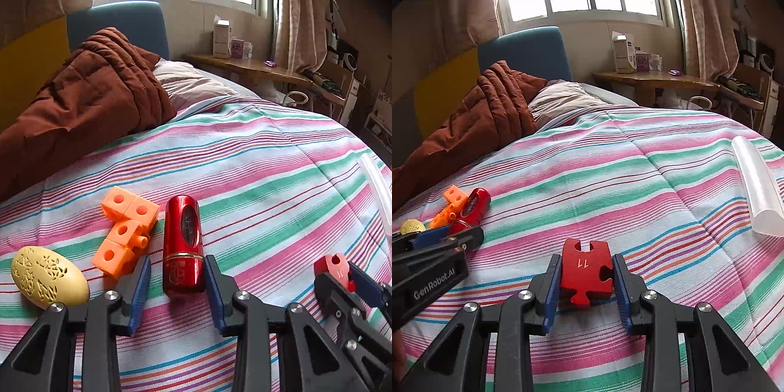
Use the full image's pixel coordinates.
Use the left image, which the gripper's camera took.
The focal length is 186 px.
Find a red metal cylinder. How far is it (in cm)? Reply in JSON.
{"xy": [182, 245], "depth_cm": 11.0}
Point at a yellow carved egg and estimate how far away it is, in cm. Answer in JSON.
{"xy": [49, 277], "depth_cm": 9.2}
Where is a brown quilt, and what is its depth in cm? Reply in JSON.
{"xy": [66, 100], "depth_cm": 18.7}
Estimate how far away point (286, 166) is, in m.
0.182
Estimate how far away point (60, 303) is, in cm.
6.7
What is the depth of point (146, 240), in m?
0.121
